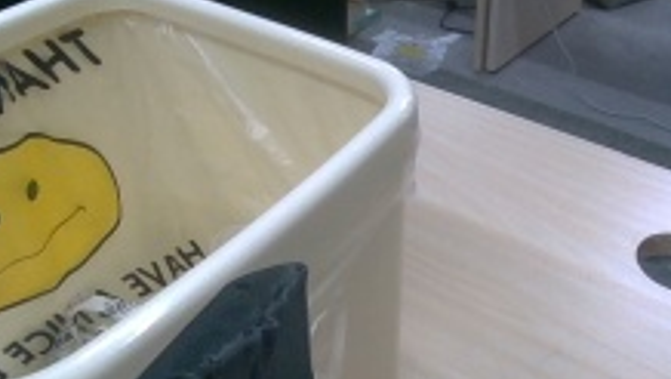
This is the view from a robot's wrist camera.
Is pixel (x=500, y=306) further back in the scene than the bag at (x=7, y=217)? yes
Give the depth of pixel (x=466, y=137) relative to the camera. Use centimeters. approximately 46.3 cm
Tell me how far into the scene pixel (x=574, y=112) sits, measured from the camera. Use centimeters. approximately 166.6 cm
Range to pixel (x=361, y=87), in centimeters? approximately 22.6 cm
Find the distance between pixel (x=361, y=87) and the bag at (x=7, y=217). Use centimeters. approximately 15.1 cm
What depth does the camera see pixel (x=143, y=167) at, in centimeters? approximately 32.2 cm
